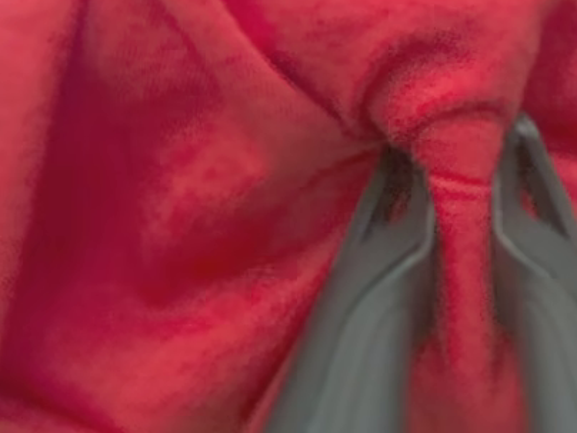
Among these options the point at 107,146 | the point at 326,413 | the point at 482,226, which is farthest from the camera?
the point at 107,146

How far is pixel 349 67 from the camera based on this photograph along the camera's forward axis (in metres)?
0.088

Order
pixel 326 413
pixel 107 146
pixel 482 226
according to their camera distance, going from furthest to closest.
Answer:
1. pixel 107 146
2. pixel 482 226
3. pixel 326 413

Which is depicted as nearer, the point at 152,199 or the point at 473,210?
the point at 473,210

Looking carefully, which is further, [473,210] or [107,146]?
[107,146]

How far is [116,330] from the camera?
11.8cm

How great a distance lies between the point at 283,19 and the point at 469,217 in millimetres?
35

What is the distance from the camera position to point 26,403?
0.119 m

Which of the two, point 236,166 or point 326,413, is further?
point 236,166

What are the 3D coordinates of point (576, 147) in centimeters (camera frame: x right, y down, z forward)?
(4.2, -0.9, 9.7)

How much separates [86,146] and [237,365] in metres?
0.038

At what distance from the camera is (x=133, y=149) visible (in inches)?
4.27

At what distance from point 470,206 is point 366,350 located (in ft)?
0.088

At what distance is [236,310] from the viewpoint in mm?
113

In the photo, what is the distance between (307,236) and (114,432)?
0.039 meters

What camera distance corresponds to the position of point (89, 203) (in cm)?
11.2

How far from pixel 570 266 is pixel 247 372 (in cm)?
5.5

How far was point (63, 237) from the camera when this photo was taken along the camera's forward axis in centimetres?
11.4

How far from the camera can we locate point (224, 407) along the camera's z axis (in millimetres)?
113

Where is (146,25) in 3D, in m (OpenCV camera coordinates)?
(-0.019, -0.026, 0.100)

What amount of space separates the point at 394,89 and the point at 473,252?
23 millimetres

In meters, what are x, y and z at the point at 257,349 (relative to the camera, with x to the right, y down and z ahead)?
(-0.004, 0.019, 0.110)

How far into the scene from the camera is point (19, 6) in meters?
0.099
